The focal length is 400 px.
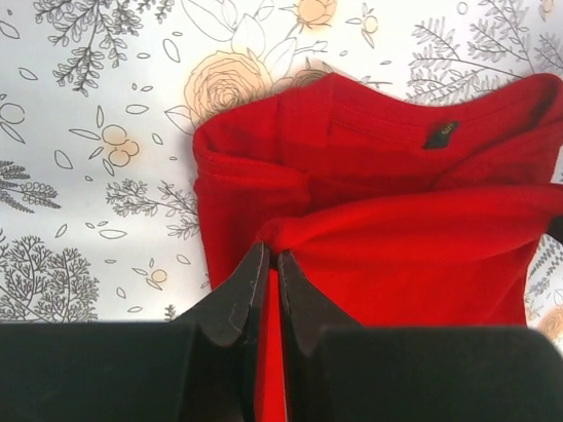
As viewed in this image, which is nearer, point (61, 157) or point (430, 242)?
point (61, 157)

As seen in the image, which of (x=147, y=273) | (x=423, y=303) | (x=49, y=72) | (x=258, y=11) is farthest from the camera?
(x=423, y=303)

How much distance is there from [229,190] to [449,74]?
0.445 ft

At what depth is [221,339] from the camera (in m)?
0.067

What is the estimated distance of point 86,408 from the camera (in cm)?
2.9

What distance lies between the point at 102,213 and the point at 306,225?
90 mm

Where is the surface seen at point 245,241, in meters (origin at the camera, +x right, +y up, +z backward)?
(-0.018, -0.015, -0.194)

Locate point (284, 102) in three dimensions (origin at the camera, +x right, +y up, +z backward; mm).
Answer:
(1, 49, -181)

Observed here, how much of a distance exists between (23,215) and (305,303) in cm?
13.4

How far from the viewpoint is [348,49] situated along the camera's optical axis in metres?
0.190

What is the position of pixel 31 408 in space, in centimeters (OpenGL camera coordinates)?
(-1.9, -1.5, -2.9)

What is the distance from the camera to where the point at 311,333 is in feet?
0.238

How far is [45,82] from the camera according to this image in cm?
14.8

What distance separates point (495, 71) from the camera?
0.229m

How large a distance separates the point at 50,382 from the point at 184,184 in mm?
158

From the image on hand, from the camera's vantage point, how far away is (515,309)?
0.931 feet

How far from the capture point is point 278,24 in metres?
0.173

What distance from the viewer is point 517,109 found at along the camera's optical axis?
240 mm

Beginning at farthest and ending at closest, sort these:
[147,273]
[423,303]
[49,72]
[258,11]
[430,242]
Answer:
[423,303], [430,242], [147,273], [258,11], [49,72]

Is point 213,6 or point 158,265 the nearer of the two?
point 213,6

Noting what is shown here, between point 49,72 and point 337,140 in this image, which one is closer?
point 49,72

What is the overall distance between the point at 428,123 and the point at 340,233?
8.3 cm

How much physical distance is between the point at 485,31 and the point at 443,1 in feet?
0.113
